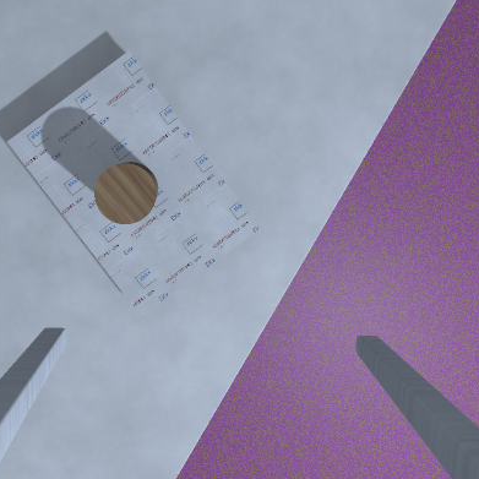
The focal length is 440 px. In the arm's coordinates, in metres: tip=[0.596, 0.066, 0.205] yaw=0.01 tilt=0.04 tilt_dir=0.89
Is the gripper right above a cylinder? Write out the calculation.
Cylinder: at (126, 192)
Spot straight below the gripper: (186, 215)
Offset right in the image ≈ -0.051 m
Offset up in the image ≈ 0.025 m
Image right, in the arm's axes = (cos(yaw), sin(yaw)) = (cos(0.01), sin(0.01)) = (1.000, 0.010)
Image up, in the arm's axes = (-sin(yaw), cos(yaw)) = (-0.010, 1.000)
Move = offset right × image right + offset up × image up = -0.051 × (1.000, 0.010) + 0.025 × (-0.010, 1.000) = (-0.051, 0.024) m
New position = tip + move = (0.596, 0.066) + (-0.051, 0.024) = (0.545, 0.090) m
Length of the move = √((-0.051)² + 0.024²) = 0.056 m
Lined up (within 0.02 m)? 0.056 ≥ 0.02, so no
